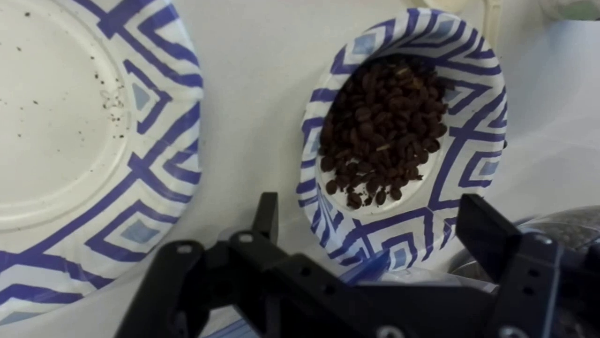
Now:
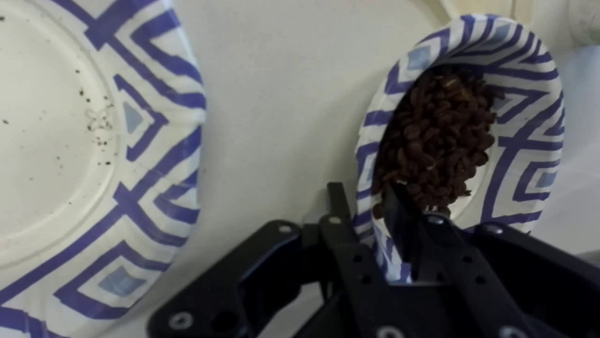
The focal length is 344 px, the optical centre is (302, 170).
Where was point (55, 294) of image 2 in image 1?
[86, 243]
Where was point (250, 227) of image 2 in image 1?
[246, 191]
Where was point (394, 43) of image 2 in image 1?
[371, 24]
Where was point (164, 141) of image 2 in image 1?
[169, 115]
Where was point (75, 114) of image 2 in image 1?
[92, 95]
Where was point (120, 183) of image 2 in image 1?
[132, 153]
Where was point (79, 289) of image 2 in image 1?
[105, 239]
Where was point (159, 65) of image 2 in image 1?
[162, 51]
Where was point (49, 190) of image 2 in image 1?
[74, 159]
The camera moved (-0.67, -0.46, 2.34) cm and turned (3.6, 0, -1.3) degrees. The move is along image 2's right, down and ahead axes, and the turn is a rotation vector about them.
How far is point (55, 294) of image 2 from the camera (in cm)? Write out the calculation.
Match in image 1: (86, 243)
Lens distortion: small
Without the rotation = (86, 243) rotated by (-3.6, 0, 1.3) degrees = (81, 261)
Parallax in y = 261 − 294 = -33 px
Pixels from centre = 261 − 170 = 91 px
Depth = (focal length × move down − pixels from centre × move ahead) / parallax = (344 × (-0.46) − 91 × 2.34) / (-33) = (-158.24 − 212.94) / (-33) = -371.18 / (-33) = 11.2 cm
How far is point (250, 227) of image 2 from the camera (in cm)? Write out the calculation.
Match in image 1: (246, 191)
Lens distortion: small
Without the rotation = (246, 191) rotated by (-3.6, 0, 1.3) degrees = (245, 212)
Parallax in y = 212 − 227 = -15 px
Pixels from centre = 212 − 170 = 42 px
Depth = (focal length × move down − pixels from centre × move ahead) / parallax = (344 × (-0.46) − 42 × 2.34) / (-15) = (-158.24 − 98.28) / (-15) = -256.52 / (-15) = 17.1 cm
